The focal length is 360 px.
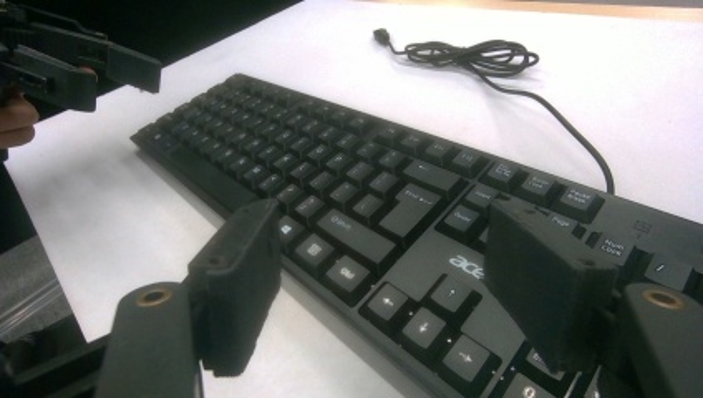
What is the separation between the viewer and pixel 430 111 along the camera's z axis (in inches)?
11.56

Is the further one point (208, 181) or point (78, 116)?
point (78, 116)

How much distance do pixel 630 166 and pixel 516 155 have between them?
0.062 m

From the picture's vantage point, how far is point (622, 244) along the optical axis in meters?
0.151

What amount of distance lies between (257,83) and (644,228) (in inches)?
12.39

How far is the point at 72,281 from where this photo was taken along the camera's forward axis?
0.228 meters

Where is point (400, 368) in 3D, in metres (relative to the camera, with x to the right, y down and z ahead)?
(0.021, 0.072, 0.152)

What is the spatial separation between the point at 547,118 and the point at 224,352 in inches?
10.49

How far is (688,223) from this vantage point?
15.4 centimetres

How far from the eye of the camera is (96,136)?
37.5 centimetres

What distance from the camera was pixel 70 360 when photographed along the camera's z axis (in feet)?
0.202

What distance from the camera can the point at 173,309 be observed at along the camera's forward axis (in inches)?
2.44

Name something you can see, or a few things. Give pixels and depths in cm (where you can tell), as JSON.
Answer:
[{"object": "keyboard", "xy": [357, 174], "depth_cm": 21.7}, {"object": "cable coil", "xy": [468, 55]}]

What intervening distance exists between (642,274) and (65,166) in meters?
0.440

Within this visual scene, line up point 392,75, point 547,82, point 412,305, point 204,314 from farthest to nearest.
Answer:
point 392,75 > point 547,82 > point 412,305 > point 204,314

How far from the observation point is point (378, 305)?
15.5 cm

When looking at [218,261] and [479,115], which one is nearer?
[218,261]

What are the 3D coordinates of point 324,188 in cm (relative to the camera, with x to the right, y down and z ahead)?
(-1.6, -0.6, 21.5)
